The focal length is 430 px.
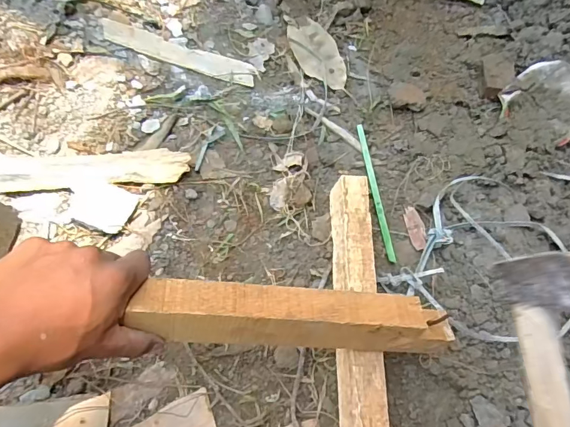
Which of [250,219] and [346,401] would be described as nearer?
[346,401]

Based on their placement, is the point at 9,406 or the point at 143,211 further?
the point at 143,211

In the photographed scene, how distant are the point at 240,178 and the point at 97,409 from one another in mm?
299

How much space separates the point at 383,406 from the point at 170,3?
2.023 feet

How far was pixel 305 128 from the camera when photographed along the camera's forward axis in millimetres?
584

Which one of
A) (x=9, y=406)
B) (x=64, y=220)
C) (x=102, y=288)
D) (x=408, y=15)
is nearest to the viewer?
(x=102, y=288)

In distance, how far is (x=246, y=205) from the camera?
53.5 centimetres

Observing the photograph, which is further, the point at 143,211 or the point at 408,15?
the point at 408,15

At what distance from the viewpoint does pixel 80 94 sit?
21.83 inches

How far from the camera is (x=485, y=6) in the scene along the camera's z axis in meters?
0.736

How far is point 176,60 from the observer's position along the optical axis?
610 millimetres

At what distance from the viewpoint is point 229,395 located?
44.7 cm

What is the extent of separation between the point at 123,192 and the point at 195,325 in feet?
0.739

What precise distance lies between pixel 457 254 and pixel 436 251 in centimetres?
2.3

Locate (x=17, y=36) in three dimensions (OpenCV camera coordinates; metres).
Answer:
(-0.354, -0.235, 0.571)

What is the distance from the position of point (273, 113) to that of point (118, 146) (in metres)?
0.208

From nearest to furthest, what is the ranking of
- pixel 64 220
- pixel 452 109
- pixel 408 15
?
pixel 64 220 < pixel 452 109 < pixel 408 15

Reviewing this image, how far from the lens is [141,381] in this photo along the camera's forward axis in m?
0.440

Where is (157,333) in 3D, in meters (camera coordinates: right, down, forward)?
(-0.107, 0.100, 0.360)

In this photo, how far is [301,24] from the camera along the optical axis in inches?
26.16

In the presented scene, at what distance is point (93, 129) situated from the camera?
1.765ft

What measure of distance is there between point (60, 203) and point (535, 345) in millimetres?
490

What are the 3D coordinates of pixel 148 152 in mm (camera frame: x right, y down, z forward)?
(-168, -75, 531)
